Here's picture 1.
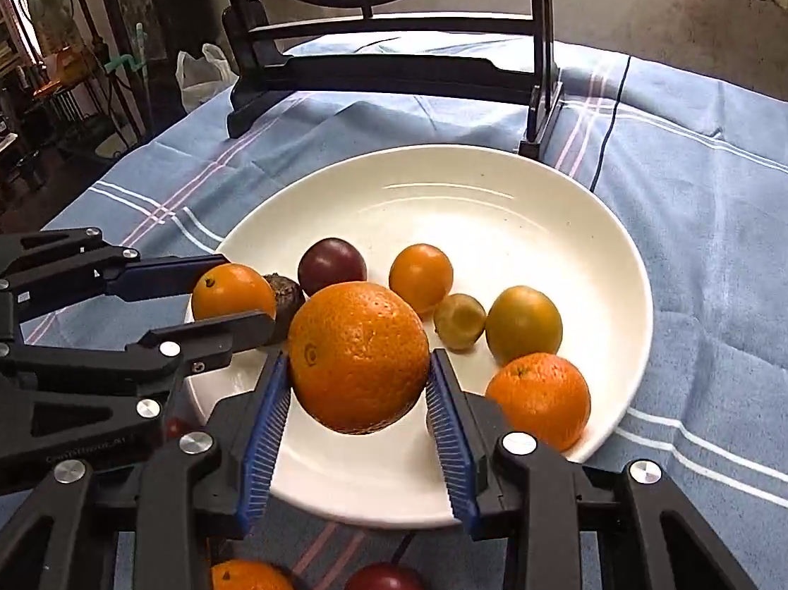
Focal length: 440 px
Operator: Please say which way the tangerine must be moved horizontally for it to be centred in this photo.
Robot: left
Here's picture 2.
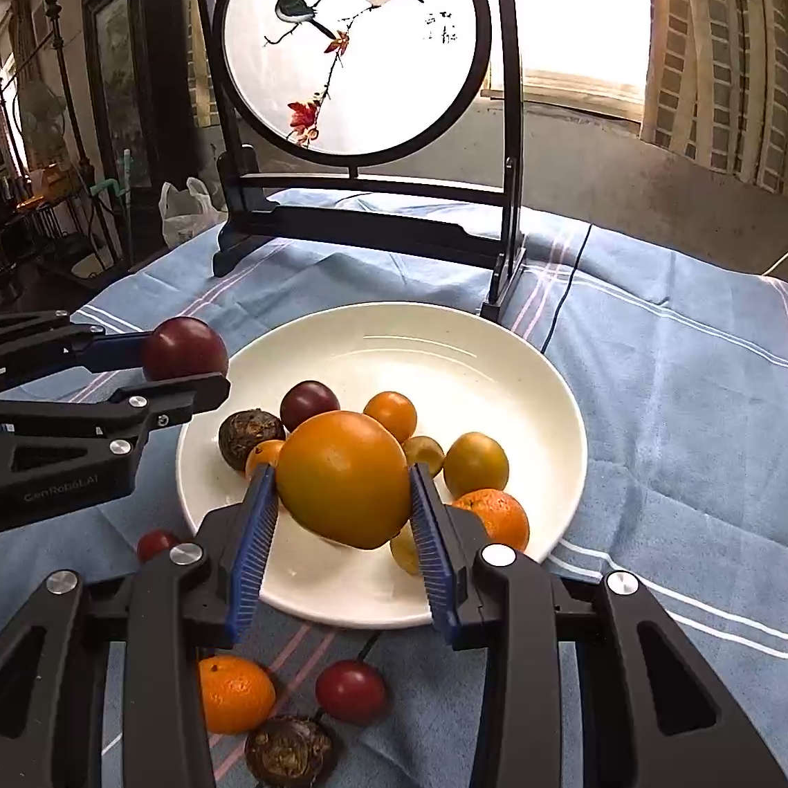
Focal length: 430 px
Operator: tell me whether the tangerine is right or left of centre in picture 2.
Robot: left
